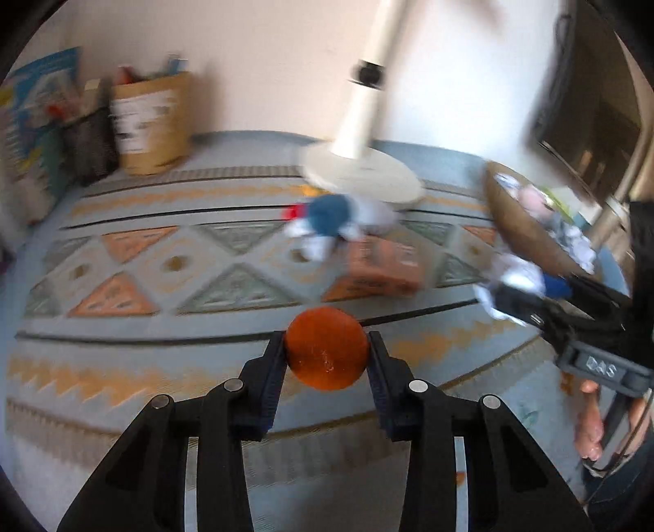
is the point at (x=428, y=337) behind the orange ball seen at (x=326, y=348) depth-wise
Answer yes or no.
Yes.
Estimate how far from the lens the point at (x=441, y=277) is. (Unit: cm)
21.1
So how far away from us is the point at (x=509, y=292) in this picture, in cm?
13.2
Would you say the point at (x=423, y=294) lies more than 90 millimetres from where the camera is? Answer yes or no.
Yes.
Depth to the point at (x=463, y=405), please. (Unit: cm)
6.6
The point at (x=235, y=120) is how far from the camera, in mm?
294
